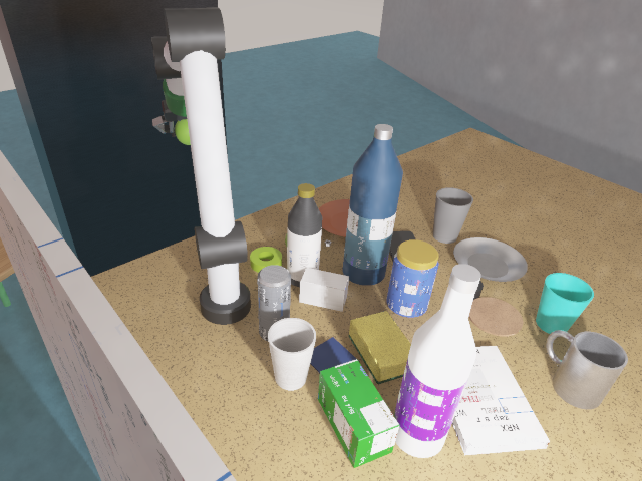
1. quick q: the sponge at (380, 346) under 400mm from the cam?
no
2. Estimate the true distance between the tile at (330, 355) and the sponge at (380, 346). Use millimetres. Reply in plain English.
Roughly 87mm.
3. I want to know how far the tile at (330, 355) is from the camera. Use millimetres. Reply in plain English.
It's roughly 801mm from the lens.
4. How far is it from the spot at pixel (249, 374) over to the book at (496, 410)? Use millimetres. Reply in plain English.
approx 376mm
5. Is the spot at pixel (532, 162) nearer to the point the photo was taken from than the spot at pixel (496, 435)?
no
